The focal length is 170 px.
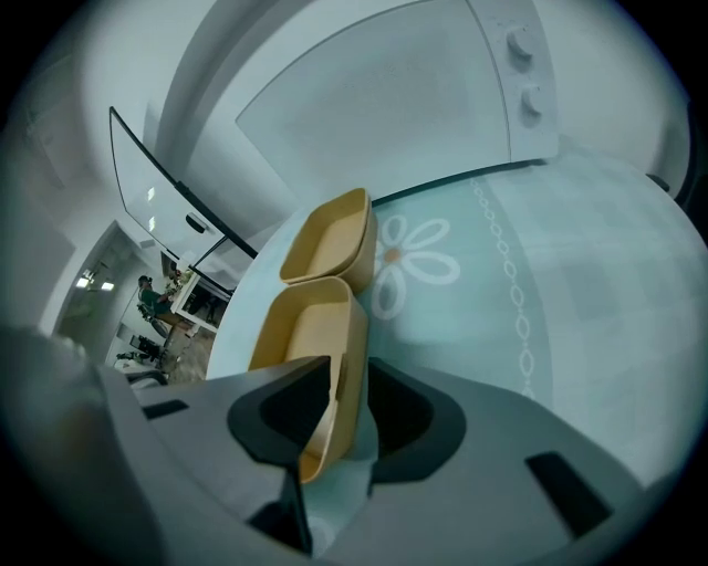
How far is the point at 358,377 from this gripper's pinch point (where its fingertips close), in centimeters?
3.2

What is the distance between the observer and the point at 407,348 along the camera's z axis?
0.431ft

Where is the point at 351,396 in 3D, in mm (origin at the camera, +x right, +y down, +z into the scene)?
(-2, 88, 112)

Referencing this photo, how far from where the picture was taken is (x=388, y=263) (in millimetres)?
197

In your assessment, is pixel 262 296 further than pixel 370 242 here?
Yes

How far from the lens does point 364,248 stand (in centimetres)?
17.7

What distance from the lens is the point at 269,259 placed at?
409mm

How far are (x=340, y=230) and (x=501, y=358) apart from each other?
10.31 inches

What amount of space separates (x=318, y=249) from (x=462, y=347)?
23.5 cm

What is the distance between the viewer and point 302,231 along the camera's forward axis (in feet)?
0.848

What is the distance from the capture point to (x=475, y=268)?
0.138 m

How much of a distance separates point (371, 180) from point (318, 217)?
111 millimetres

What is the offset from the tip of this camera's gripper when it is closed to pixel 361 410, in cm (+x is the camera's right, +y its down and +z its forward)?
(1.3, 5.4, 1.0)

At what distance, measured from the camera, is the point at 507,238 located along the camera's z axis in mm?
134

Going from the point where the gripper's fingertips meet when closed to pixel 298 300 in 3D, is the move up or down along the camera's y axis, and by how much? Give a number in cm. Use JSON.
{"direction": "up", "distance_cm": 3.0}

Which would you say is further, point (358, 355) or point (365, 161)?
point (365, 161)

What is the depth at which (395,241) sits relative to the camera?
213 mm

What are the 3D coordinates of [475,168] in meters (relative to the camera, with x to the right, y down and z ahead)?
(0.179, -0.164, 0.188)

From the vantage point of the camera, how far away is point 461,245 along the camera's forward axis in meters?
0.158

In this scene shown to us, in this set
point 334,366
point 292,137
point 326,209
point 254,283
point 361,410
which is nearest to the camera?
point 361,410

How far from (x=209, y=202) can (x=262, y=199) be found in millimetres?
524

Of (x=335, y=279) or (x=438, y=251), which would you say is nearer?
(x=335, y=279)

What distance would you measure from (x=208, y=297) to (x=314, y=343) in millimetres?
3397

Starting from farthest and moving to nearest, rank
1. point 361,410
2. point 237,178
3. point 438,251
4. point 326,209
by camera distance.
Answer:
point 237,178 → point 326,209 → point 438,251 → point 361,410

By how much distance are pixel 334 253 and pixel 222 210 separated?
122.6 centimetres

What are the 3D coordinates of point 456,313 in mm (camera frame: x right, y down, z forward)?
(87, 28, 127)

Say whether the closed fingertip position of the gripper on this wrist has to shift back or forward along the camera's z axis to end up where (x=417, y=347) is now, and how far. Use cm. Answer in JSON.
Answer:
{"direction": "forward", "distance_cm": 2.1}
